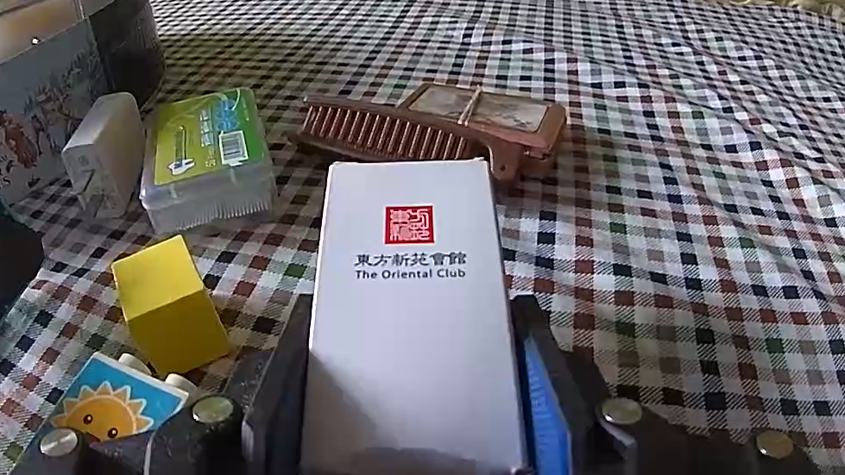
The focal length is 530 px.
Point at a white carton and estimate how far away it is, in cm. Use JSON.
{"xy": [413, 401], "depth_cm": 9.0}
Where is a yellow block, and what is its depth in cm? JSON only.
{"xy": [169, 311], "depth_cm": 12.7}
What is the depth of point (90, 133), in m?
0.186
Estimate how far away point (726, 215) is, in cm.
19.2
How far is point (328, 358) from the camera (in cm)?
9.7
